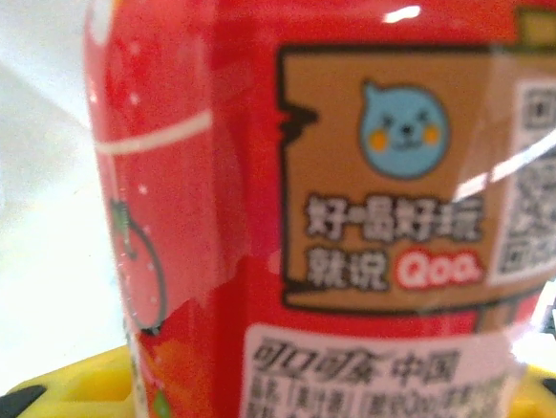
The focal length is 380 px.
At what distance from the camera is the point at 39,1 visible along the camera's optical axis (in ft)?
0.756

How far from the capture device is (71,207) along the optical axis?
0.725 feet

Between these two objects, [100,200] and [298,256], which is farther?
[100,200]

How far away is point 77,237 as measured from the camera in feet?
0.723

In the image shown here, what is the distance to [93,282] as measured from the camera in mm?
221

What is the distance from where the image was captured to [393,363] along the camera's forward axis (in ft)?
0.165

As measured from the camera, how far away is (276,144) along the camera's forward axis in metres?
0.049

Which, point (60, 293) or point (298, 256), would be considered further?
point (60, 293)

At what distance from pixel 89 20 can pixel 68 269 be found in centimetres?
16.3

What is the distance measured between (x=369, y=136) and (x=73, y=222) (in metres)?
0.217

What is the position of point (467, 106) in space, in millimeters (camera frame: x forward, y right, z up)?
(49, 25, 13)

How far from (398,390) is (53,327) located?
210mm

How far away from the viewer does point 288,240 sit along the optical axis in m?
0.050

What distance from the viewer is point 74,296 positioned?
21.4 centimetres

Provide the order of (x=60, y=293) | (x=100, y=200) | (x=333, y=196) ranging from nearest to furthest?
(x=333, y=196) → (x=60, y=293) → (x=100, y=200)

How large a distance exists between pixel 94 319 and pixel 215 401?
194mm

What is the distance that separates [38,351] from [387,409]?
0.686 ft

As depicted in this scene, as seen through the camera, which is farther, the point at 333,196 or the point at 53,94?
the point at 53,94

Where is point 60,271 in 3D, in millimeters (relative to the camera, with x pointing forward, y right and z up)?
(211, -122, -35)

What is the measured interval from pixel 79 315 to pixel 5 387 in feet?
0.146

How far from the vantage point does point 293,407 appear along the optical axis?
0.169ft

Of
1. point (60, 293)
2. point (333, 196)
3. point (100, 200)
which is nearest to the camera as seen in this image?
point (333, 196)

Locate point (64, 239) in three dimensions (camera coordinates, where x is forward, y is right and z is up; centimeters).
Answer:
(21.6, -12.2, -1.7)
